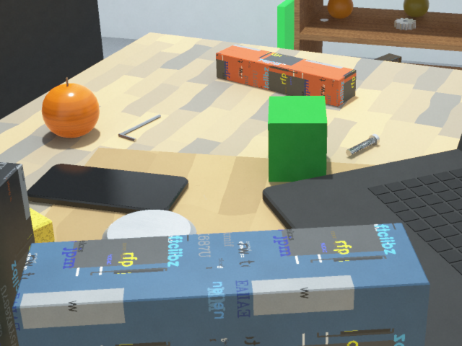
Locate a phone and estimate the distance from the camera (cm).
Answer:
[107,189], 88.8 cm

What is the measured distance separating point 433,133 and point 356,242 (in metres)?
0.54

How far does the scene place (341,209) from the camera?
32.57 inches

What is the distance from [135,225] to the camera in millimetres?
598

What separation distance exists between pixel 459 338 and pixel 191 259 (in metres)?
0.26

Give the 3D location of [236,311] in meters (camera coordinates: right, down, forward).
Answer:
(0.003, 0.075, 0.461)

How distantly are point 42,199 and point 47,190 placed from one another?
0.01 m

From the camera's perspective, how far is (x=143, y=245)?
19.82 inches

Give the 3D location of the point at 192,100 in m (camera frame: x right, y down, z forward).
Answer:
(-0.051, -0.096, 1.121)

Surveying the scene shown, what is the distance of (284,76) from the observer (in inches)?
44.07

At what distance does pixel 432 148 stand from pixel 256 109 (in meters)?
0.24

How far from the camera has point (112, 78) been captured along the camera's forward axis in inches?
47.31

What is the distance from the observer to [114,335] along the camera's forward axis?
1.523ft

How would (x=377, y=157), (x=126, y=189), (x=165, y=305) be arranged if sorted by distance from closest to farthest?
(x=165, y=305)
(x=126, y=189)
(x=377, y=157)

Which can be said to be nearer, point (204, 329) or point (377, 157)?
point (204, 329)

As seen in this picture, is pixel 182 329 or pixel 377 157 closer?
pixel 182 329

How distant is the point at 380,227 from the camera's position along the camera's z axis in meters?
0.51

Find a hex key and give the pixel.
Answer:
(136, 127)

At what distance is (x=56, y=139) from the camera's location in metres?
1.02
